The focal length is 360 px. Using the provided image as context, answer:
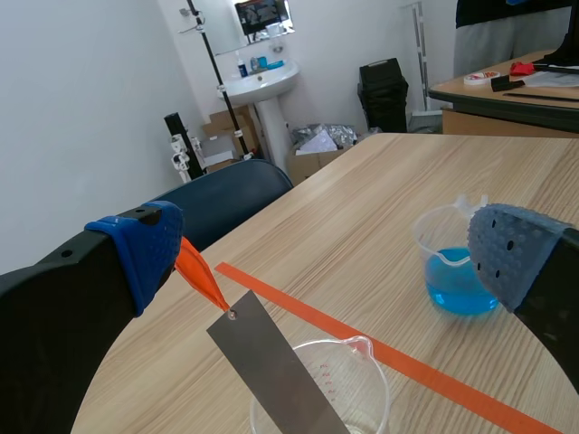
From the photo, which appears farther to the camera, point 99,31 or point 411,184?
point 99,31

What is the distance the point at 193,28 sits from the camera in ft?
7.38

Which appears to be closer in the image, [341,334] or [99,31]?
[341,334]

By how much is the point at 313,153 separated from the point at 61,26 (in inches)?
55.78

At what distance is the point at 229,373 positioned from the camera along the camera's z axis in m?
0.37

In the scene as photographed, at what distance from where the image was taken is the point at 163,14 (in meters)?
2.18

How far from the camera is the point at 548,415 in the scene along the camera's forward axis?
264mm

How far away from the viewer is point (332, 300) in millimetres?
427

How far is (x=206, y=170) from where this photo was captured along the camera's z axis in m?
2.36

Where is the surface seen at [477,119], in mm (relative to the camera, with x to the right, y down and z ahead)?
(487, -274, 931)

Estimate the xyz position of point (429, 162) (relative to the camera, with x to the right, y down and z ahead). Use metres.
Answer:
(0.260, -0.116, 0.675)

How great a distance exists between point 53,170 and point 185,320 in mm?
1007

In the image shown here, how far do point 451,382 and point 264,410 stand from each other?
6.62 inches

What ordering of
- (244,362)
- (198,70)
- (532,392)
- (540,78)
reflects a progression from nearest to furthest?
(244,362) < (532,392) < (540,78) < (198,70)

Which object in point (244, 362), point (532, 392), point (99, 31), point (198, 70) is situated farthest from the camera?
point (198, 70)

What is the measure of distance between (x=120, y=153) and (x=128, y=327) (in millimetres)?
1247

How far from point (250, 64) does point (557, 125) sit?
7.175ft

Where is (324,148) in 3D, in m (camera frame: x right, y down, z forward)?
(0.204, -0.481, 2.296)

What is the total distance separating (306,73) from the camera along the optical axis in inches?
97.55

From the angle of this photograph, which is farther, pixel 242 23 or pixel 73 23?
pixel 242 23

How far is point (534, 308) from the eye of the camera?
79 mm

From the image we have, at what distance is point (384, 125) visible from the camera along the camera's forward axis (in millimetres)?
2498

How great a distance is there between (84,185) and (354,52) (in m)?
1.96
